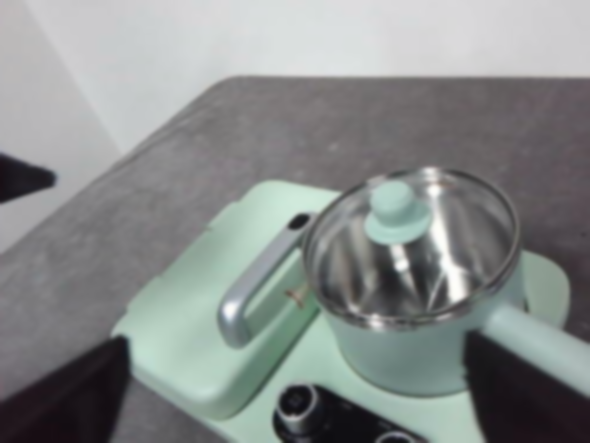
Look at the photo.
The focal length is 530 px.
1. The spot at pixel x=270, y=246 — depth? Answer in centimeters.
about 46.1cm
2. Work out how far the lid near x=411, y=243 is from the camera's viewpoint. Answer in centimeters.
about 36.4cm
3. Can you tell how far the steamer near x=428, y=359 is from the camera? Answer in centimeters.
about 35.7cm
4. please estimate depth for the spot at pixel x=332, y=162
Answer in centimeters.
about 75.7cm
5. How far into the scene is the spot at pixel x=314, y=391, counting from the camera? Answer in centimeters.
about 39.8cm
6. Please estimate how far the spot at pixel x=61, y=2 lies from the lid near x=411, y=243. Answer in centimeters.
about 130.1cm
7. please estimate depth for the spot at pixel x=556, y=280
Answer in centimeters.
about 42.4cm
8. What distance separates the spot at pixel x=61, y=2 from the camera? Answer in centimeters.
about 133.5cm
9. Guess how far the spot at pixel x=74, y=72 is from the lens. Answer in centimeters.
about 153.2cm
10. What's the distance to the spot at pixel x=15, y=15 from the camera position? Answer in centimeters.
about 135.7cm
